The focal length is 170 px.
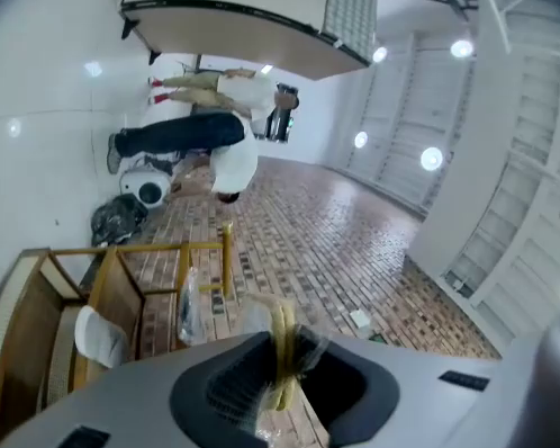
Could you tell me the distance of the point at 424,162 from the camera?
2.991 meters

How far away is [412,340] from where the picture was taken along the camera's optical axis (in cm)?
63.3

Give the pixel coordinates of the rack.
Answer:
(44, 333)

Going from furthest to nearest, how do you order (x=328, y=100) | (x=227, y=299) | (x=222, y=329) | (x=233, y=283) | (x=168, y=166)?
(x=328, y=100)
(x=168, y=166)
(x=233, y=283)
(x=227, y=299)
(x=222, y=329)

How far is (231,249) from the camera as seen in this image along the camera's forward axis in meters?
1.056

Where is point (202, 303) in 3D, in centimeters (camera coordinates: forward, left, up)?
(67.2, 35.0, -35.1)

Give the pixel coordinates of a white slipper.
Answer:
[98,336]

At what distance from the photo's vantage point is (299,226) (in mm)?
1506

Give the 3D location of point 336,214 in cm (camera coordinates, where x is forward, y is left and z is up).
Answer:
(199.1, -68.1, 12.3)

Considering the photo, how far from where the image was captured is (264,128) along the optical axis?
5084 millimetres

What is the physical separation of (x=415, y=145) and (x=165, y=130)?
5.546 metres

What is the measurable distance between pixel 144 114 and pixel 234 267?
1839 mm

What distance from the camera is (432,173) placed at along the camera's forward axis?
3.454 meters

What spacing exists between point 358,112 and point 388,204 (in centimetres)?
424.4

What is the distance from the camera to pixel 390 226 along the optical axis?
2.068 meters

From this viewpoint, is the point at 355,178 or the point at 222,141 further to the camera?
the point at 355,178

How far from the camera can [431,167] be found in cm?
285.1

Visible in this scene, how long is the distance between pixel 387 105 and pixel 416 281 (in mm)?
5897

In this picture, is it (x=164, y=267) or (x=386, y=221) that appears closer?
(x=164, y=267)
